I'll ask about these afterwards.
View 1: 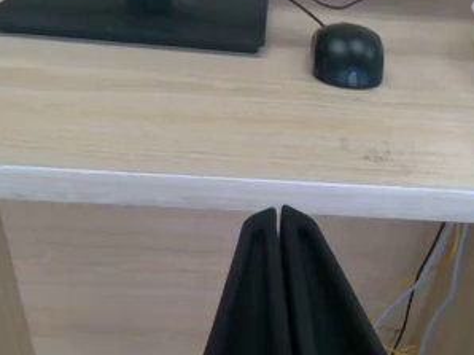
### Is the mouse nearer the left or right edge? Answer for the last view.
Right.

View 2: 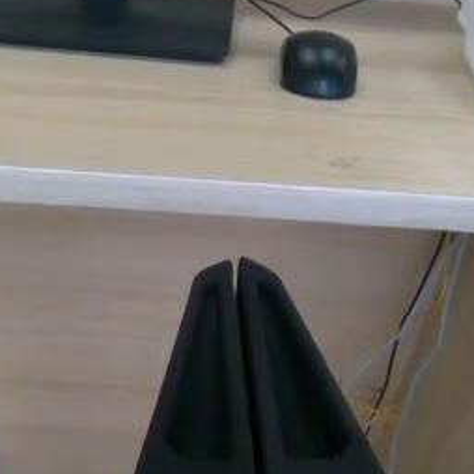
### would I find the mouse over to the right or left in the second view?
Right.

